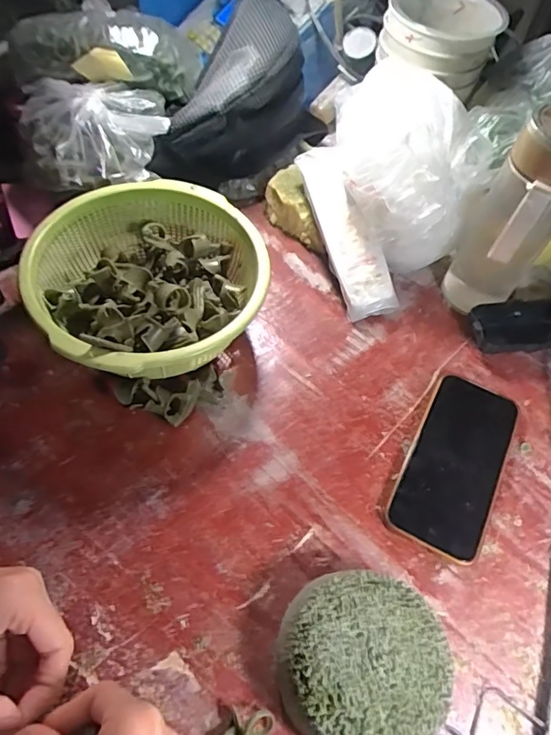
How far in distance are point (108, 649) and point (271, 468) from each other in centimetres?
17.1

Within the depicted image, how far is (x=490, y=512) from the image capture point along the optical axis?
0.412 meters

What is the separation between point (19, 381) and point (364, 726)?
1.191 feet

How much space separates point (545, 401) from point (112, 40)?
54.8cm

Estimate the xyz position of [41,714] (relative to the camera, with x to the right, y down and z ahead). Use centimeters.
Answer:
(-12.4, 18.4, 27.1)

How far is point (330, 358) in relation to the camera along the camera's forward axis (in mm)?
484

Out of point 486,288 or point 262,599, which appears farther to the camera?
point 486,288

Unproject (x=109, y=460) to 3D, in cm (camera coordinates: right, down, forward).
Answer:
(-13.5, 7.5, 41.5)

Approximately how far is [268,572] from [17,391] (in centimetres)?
25.7

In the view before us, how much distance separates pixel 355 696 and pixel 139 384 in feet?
0.878

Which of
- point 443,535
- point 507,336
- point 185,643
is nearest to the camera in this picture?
point 185,643

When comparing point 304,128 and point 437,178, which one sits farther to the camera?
point 304,128

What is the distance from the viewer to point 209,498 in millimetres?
402

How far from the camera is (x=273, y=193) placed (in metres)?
0.554

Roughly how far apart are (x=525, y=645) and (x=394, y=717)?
5.07 inches

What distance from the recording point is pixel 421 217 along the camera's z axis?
18.28 inches

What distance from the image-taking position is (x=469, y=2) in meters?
0.548

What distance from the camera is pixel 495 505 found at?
0.416m

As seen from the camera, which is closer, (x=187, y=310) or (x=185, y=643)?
(x=185, y=643)

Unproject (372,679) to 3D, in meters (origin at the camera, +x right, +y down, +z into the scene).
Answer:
(0.058, 0.187, 0.306)

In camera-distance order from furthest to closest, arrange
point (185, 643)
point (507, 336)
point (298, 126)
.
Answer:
point (298, 126) → point (507, 336) → point (185, 643)

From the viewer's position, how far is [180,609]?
1.171 feet

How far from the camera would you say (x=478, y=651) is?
36.0 centimetres
